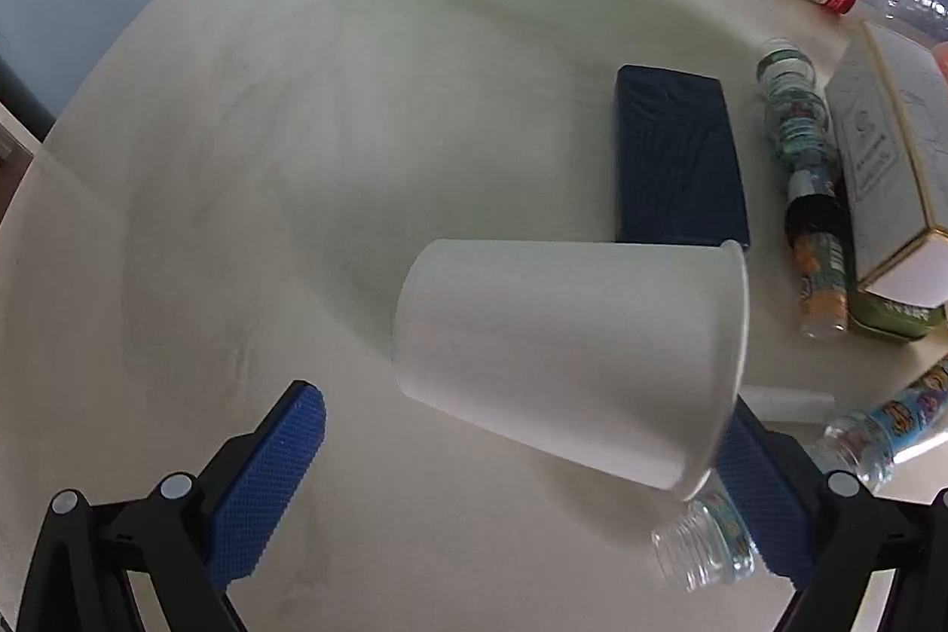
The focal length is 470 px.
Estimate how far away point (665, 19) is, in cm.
24.0
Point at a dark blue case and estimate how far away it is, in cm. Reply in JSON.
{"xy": [675, 157], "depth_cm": 17.0}
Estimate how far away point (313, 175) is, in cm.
20.7
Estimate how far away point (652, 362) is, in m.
0.098
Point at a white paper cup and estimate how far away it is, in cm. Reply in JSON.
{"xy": [570, 360], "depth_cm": 10.6}
